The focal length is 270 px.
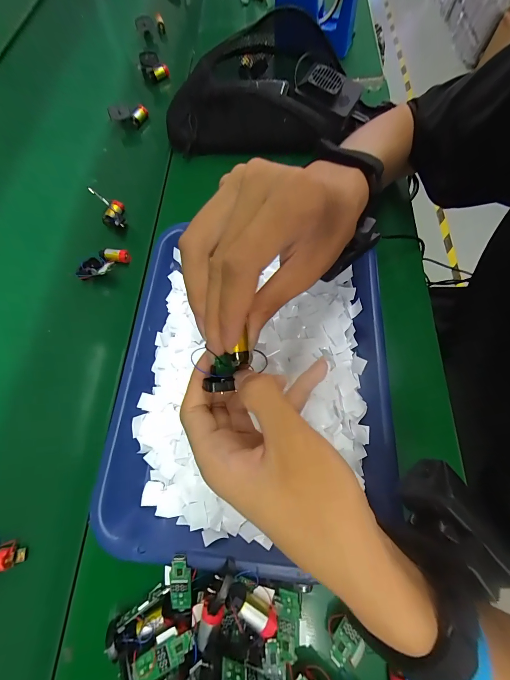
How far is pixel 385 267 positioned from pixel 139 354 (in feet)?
0.98

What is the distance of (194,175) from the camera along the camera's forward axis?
42.9 cm

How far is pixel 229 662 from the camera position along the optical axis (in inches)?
7.01

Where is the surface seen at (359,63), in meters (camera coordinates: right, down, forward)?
(0.216, -0.573, 0.566)

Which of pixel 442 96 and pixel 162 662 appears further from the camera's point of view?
pixel 442 96

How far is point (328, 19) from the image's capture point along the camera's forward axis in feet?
1.52

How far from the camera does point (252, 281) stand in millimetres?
122

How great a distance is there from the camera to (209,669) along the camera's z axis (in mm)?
174

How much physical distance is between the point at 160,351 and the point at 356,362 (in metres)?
0.20

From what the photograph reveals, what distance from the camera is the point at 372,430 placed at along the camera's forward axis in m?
0.24

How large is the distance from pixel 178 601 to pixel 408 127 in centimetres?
47.0

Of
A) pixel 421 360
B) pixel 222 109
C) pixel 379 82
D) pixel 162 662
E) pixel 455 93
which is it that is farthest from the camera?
pixel 379 82

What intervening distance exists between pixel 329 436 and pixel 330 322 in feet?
0.36

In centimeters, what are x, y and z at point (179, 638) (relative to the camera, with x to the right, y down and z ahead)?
(-5.4, 21.4, 19.6)

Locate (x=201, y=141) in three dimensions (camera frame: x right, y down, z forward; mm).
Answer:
(-79, -292, 402)

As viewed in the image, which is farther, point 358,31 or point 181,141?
point 358,31

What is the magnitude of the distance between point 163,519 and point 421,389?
31.7cm

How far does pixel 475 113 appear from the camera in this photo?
23.0 centimetres

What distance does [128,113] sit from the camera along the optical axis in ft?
1.47

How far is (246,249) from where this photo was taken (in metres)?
0.12

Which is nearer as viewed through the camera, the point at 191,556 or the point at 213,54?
the point at 191,556

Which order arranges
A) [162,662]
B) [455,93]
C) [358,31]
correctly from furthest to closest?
[358,31]
[455,93]
[162,662]

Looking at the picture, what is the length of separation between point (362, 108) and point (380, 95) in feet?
0.33
